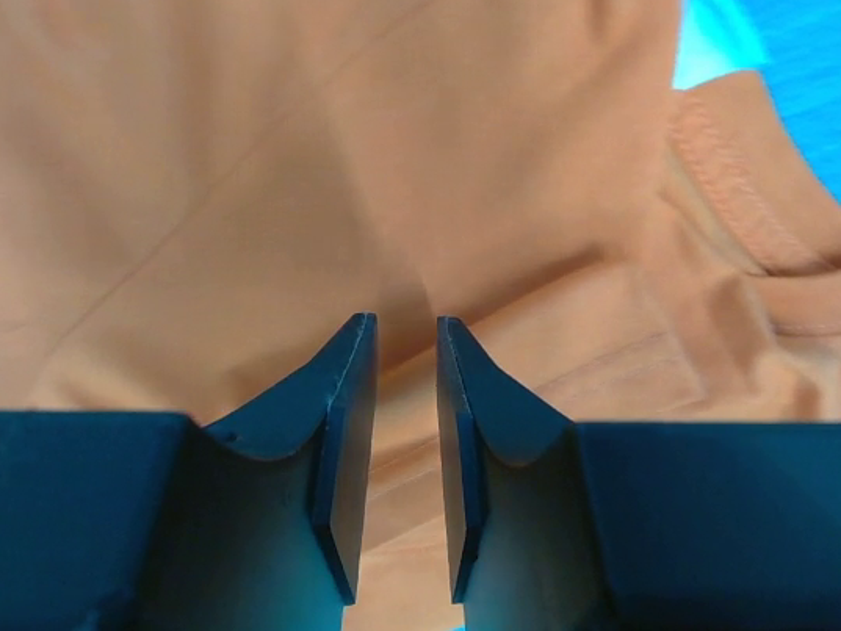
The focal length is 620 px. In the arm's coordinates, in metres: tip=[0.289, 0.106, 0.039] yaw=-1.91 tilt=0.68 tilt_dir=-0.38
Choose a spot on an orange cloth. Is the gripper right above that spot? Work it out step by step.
Orange cloth: at (221, 119)
Where the gripper would land: (402, 317)
Error right in the picture ≈ -0.047 m
Error up in the picture ≈ 0.051 m
Picture right, in the arm's axes = (cos(yaw), sin(yaw)) = (cos(-1.91), sin(-1.91)) = (-0.333, -0.943)
Picture up, in the arm's axes = (-sin(yaw), cos(yaw)) = (0.943, -0.333)
Move = error right × picture right + error up × picture up = -0.047 × (-0.333, -0.943) + 0.051 × (0.943, -0.333) = (0.064, 0.027) m
New position = tip + move = (0.289, 0.106) + (0.064, 0.027) = (0.353, 0.133) m
Distance to move = √(0.064² + 0.027²) = 0.069 m
Lined up (within 0.02 m)? 0.069 ≥ 0.02, so no
